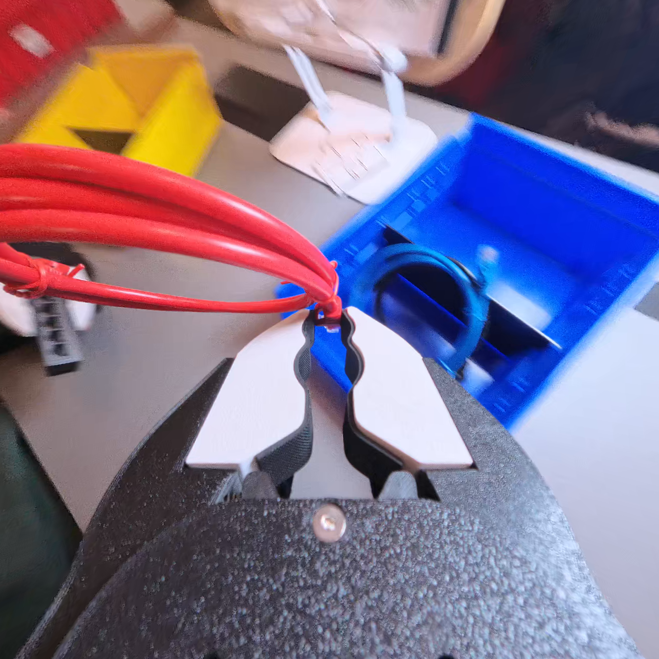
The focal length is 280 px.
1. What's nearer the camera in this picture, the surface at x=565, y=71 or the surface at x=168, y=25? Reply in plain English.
From the camera's viewpoint, the closer of the surface at x=565, y=71 and the surface at x=168, y=25 is the surface at x=168, y=25.
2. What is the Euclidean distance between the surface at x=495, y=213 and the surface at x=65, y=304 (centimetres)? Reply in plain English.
The distance separating the surface at x=495, y=213 and the surface at x=65, y=304 is roughly 49.1 cm.
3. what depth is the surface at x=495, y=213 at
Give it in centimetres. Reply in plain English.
Measured from the camera, the surface at x=495, y=213 is 34.2 cm away.
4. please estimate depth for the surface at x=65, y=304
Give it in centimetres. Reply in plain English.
Looking through the camera, the surface at x=65, y=304 is about 28.0 cm away.
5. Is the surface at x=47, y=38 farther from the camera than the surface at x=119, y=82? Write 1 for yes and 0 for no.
1
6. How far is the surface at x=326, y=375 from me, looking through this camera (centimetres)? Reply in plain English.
The surface at x=326, y=375 lies at roughly 32.7 cm from the camera.
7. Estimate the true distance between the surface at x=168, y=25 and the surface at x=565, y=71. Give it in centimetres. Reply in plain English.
The surface at x=565, y=71 lies at a distance from the surface at x=168, y=25 of about 177.9 cm.
